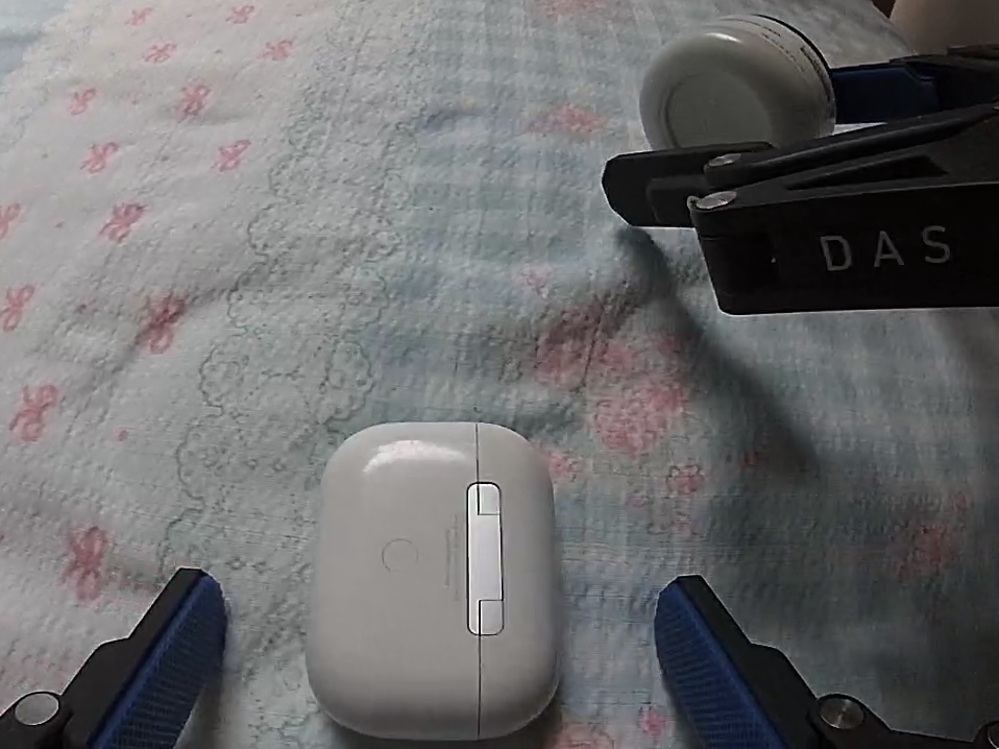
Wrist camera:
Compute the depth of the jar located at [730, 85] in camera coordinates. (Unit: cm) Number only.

13.8

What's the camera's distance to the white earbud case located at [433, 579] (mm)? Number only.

95

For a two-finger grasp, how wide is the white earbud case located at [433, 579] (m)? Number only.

0.040

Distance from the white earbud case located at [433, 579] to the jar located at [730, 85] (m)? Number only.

0.139

